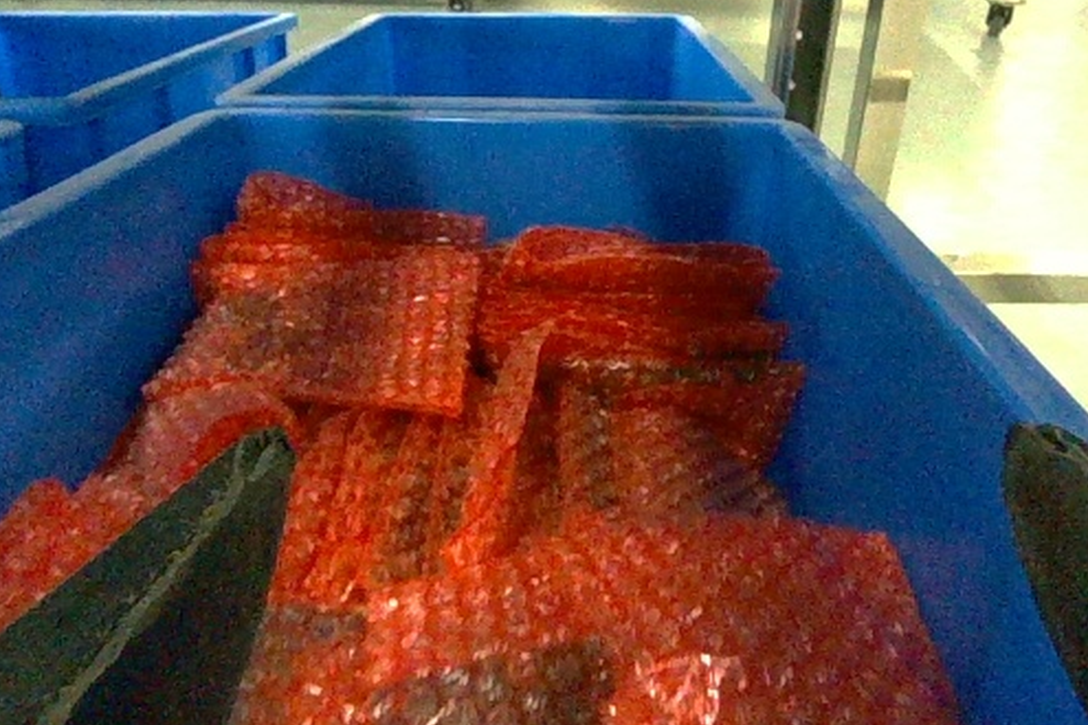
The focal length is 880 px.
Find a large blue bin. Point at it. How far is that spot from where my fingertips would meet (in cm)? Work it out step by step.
Where the fingertips would meet: pixel (640, 466), depth ≈ 10.1 cm
Large blue bin: pixel (627, 64), depth ≈ 96.6 cm
Forward = object depth - fingertip depth = 96.6 - 10.1 = 86.5 cm
Right of the fingertips ≈ 6.3 cm
Down from the fingertips ≈ -24.5 cm
Total distance = √(forward² + right² + down²) = √(86.5² + 6.3² + (-24.5)²) = 90.1 cm
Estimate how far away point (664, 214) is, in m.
0.54
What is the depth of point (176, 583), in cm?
7.4
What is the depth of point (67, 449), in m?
0.35
